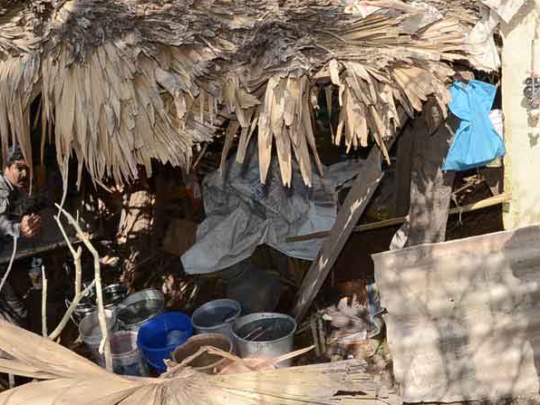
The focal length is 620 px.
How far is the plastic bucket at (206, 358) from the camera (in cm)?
387.3
